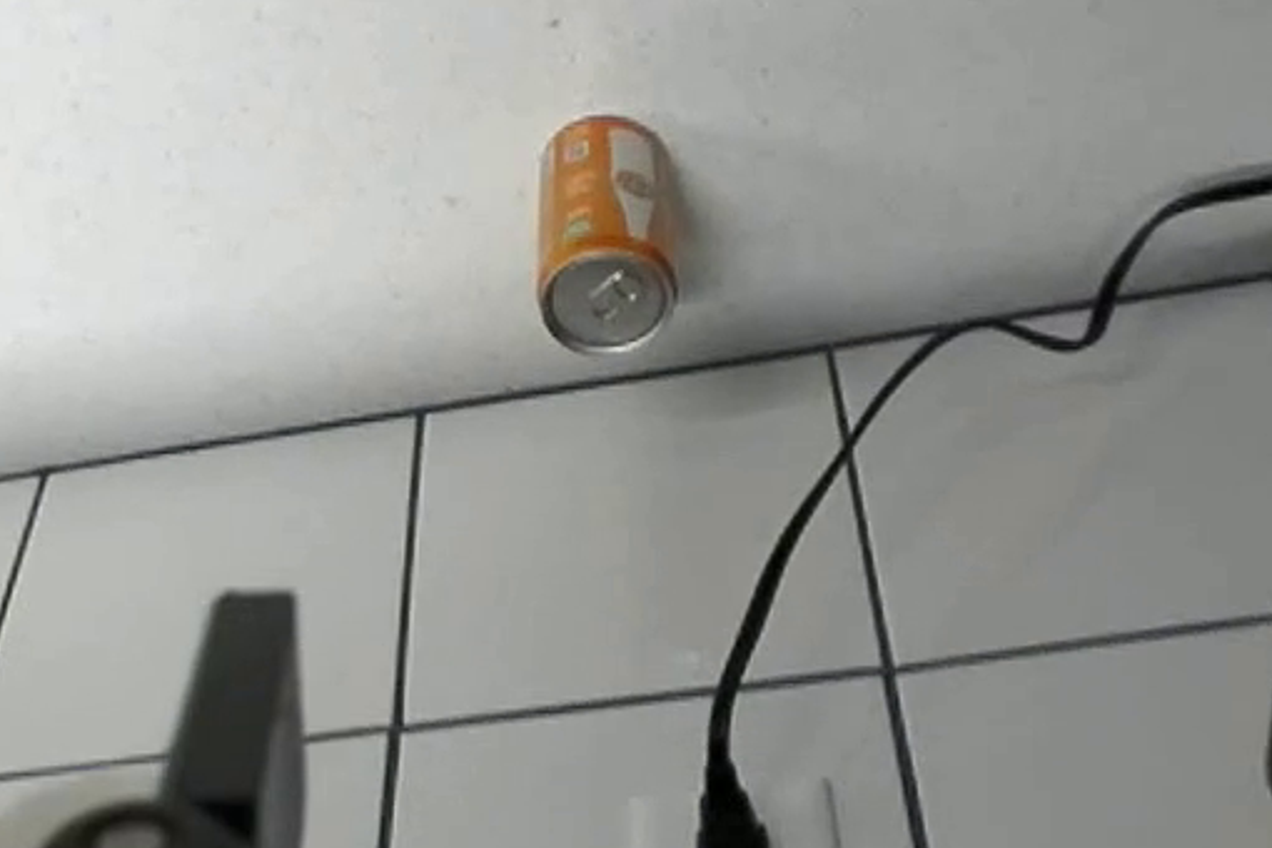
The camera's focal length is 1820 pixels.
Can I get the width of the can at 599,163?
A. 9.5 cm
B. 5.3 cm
B
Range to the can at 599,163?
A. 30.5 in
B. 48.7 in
A
